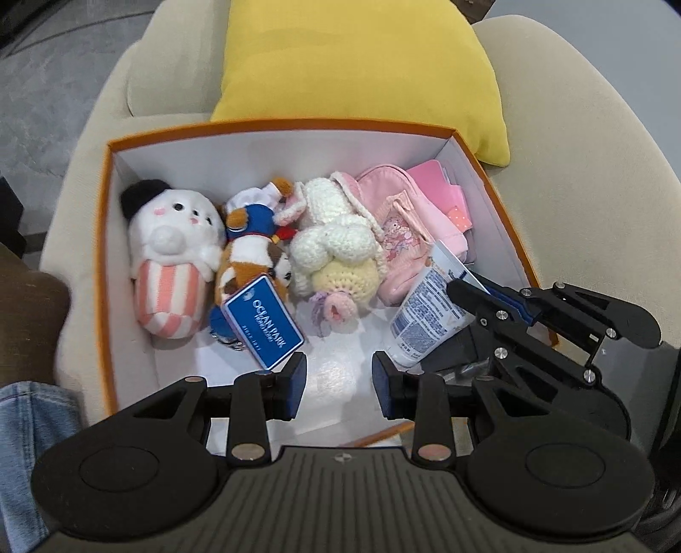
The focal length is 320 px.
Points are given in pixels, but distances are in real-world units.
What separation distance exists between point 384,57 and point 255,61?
0.159m

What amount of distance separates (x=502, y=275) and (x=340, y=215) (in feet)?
0.481

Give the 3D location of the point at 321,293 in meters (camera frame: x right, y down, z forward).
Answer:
(-0.017, 0.004, 0.225)

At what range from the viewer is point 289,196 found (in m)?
0.225

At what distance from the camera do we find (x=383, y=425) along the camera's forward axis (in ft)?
0.733

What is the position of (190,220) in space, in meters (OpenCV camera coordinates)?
(-0.101, -0.044, 0.188)

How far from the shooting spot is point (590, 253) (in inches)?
13.52

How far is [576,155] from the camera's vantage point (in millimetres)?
339

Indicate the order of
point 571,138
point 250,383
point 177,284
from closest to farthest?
point 250,383 < point 177,284 < point 571,138

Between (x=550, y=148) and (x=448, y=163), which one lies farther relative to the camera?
(x=550, y=148)

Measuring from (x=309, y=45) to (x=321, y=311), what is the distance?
11.57 inches

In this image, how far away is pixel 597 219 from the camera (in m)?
0.328

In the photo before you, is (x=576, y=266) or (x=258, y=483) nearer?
(x=258, y=483)

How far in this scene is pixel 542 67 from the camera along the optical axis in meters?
0.353

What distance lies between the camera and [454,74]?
1.161 ft

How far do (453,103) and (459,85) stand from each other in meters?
0.039

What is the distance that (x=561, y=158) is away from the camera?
0.360 m
